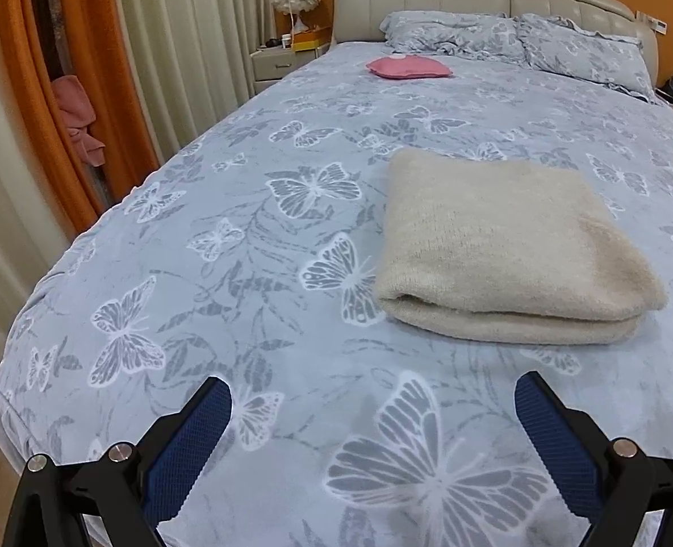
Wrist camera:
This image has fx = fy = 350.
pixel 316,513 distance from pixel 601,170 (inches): 26.0
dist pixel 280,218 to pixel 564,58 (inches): 56.4
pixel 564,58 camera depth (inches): 40.2
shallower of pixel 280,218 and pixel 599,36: pixel 280,218
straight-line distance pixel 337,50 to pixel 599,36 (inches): 50.6
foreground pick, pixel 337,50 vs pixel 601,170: pixel 601,170
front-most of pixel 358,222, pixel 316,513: pixel 316,513
